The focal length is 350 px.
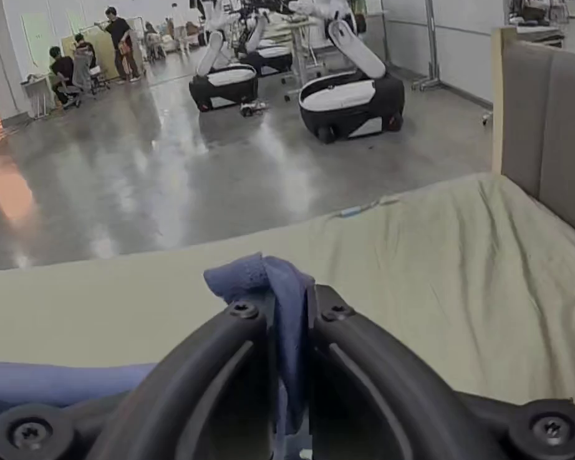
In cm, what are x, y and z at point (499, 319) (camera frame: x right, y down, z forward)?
(33.7, 16.3, 50.8)

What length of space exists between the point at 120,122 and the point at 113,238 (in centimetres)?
278.2

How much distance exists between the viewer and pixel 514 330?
48.3 cm

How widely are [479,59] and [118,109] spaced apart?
183.24 inches

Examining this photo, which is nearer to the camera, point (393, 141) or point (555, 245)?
point (555, 245)

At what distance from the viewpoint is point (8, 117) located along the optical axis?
5.347 m

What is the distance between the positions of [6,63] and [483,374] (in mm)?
7691

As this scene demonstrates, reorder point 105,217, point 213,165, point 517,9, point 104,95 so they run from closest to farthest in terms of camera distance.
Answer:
1. point 105,217
2. point 213,165
3. point 517,9
4. point 104,95

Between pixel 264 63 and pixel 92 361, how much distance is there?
14.094 feet

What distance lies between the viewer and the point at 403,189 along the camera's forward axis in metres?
1.697

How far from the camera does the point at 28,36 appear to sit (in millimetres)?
4983

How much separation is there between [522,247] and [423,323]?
0.268 metres

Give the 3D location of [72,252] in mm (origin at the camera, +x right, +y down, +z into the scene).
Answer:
(-1193, 183, 1775)

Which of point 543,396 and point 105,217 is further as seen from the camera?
point 105,217

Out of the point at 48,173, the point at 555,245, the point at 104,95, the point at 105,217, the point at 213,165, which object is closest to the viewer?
the point at 555,245

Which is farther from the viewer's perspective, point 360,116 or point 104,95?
point 104,95

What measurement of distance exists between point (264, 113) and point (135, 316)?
2766 mm

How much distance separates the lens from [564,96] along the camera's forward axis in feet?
1.700

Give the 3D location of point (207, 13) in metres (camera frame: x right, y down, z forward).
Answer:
(-0.790, -2.034, 2.888)

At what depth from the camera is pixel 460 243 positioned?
0.670m

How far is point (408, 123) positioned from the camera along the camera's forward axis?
2340mm

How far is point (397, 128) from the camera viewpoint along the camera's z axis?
2249mm

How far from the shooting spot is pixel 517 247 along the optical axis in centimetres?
61.3
